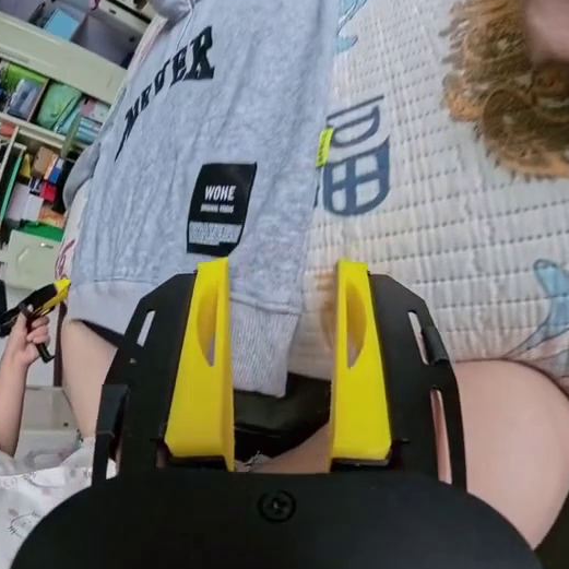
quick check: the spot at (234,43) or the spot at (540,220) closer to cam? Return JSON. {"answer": "spot at (540,220)"}
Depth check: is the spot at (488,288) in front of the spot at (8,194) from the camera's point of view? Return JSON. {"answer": true}
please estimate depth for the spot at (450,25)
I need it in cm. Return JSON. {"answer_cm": 15.3}
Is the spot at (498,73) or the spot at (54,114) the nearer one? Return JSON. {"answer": "spot at (498,73)"}
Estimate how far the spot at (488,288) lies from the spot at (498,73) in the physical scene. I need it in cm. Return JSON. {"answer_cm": 13.1}
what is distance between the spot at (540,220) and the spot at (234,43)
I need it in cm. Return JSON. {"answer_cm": 37.4}
